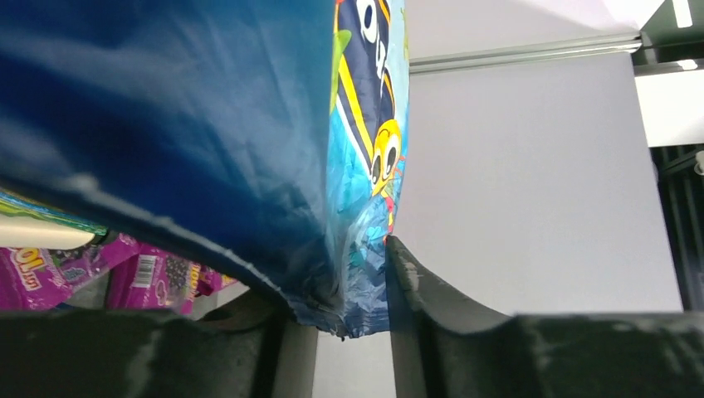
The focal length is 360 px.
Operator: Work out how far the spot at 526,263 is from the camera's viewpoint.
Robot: 29 in
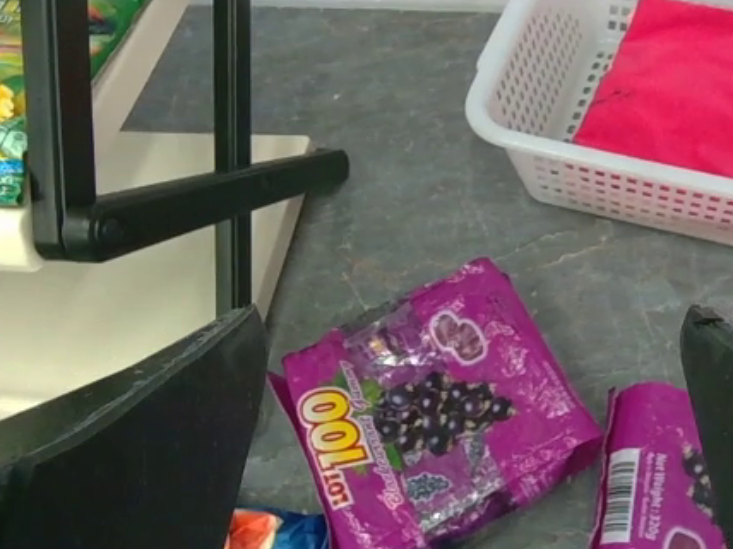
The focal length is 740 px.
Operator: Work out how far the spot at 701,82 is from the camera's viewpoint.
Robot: 20 in
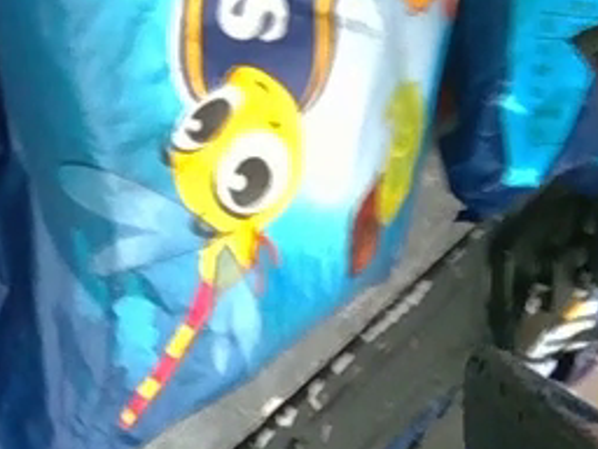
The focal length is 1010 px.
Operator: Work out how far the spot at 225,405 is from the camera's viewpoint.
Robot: 12 in
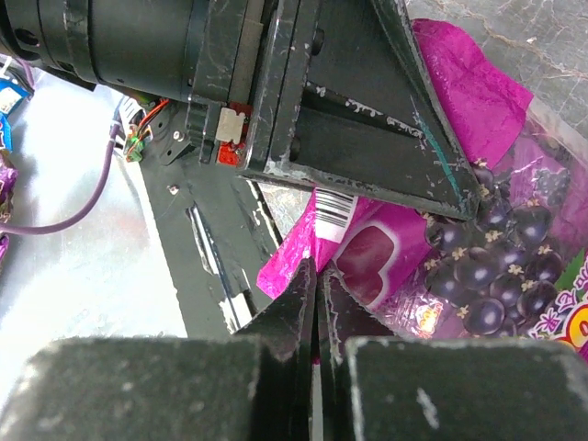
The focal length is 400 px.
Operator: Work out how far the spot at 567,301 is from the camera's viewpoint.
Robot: 6 in
